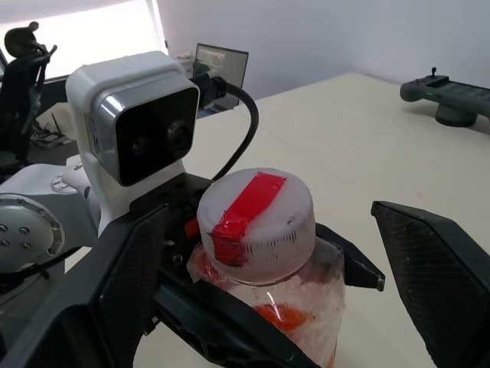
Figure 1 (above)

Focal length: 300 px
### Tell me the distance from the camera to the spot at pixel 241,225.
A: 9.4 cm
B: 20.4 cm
A: 9.4 cm

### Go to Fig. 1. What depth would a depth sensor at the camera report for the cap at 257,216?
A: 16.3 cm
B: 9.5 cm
B: 9.5 cm

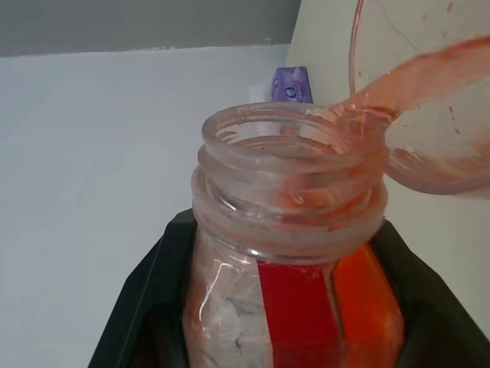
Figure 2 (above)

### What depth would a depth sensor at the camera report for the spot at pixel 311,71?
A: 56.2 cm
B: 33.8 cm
A: 56.2 cm

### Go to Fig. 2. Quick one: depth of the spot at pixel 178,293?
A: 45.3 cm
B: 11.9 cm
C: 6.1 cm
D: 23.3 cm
C: 6.1 cm

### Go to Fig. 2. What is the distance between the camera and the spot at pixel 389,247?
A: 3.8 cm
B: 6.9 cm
B: 6.9 cm

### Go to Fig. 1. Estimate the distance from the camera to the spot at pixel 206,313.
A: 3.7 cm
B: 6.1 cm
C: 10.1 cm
C: 10.1 cm

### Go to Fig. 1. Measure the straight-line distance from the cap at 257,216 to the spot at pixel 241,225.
0.6 cm

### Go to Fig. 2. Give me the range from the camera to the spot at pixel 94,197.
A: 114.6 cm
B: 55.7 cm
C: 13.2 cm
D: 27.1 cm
B: 55.7 cm

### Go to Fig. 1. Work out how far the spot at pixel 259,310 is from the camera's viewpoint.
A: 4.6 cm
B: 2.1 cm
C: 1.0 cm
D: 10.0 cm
D: 10.0 cm

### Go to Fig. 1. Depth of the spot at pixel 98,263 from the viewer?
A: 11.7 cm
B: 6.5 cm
B: 6.5 cm

